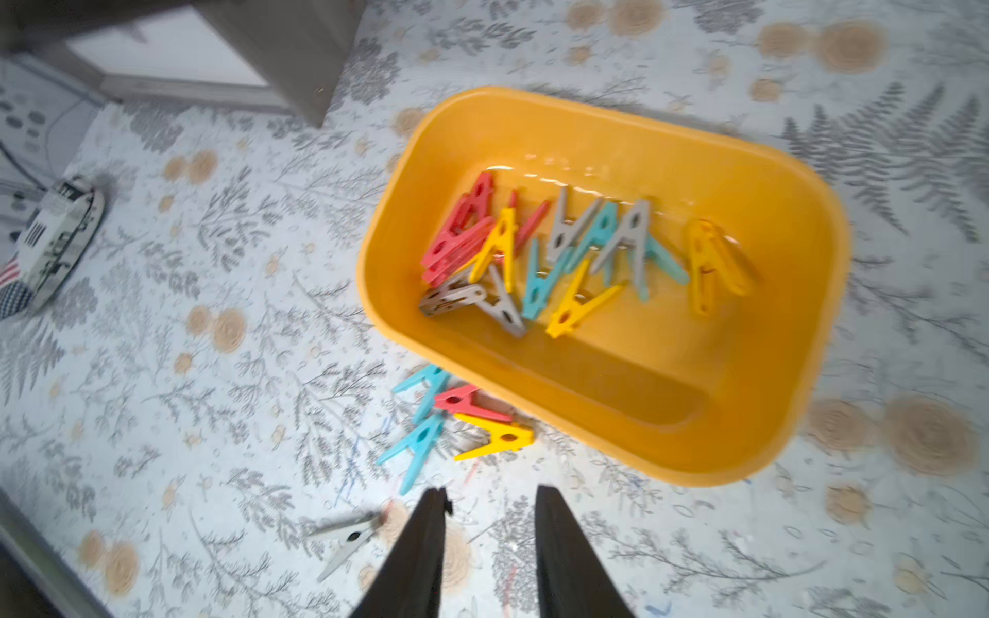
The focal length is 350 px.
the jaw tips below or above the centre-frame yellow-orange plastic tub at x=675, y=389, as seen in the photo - Below.
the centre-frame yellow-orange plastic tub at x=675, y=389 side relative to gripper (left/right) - Right.
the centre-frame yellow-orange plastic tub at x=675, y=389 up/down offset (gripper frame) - 5.4 cm down.
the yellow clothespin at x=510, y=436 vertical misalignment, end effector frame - 9.1 cm down.
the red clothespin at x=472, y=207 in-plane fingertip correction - 1.6 cm left / 3.3 cm up.
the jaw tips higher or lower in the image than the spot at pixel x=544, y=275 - Lower.
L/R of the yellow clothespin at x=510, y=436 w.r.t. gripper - Right.
